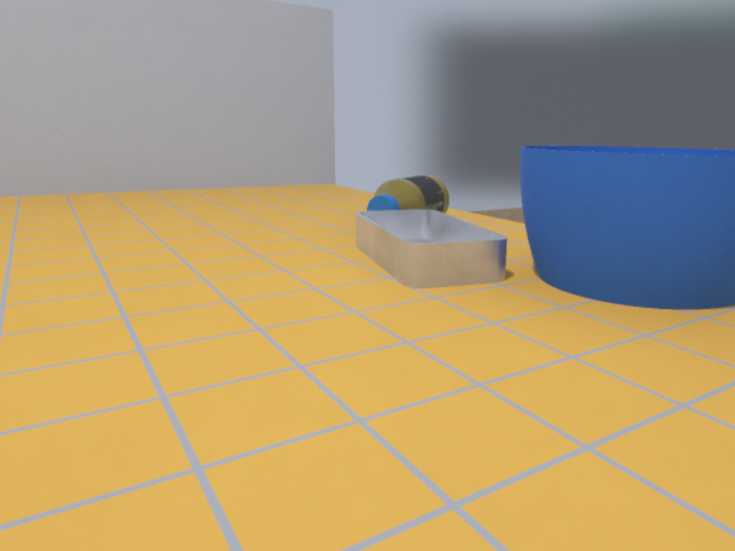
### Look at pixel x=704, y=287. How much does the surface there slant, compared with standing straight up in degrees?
18

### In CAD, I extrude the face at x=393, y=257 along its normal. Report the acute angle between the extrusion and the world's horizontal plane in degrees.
0

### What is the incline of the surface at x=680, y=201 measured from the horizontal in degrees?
85

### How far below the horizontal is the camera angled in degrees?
15

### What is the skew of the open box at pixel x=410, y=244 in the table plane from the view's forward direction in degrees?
15

